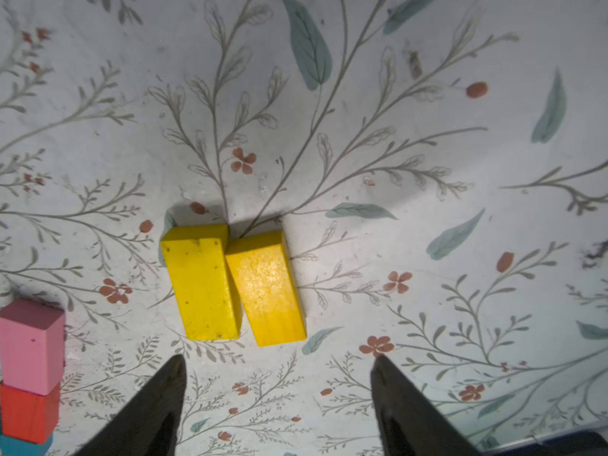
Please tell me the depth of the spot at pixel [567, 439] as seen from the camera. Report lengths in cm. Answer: About 20.7 centimetres
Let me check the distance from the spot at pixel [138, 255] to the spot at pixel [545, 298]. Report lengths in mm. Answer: About 228 millimetres
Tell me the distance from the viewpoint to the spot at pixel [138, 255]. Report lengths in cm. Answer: About 13.6 centimetres
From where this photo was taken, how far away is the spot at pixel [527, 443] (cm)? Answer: About 21.1 centimetres
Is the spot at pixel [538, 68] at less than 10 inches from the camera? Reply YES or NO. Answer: YES
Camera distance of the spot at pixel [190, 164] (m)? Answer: About 0.117 metres
